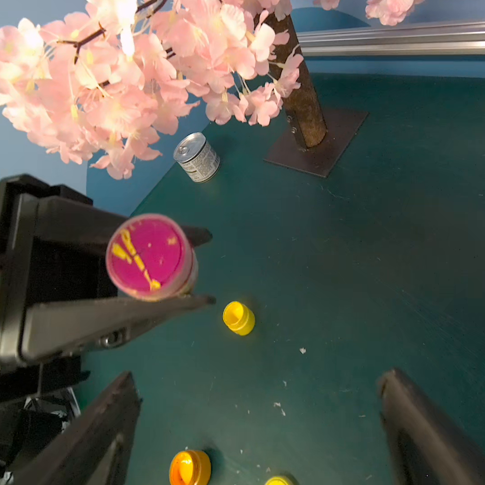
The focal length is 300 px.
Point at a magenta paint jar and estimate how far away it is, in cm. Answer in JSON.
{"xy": [152, 264], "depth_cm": 13.0}
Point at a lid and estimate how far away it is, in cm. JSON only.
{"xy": [191, 144], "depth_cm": 62.6}
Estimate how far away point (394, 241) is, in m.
0.383
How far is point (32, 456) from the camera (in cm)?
37.8
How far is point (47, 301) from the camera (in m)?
0.144
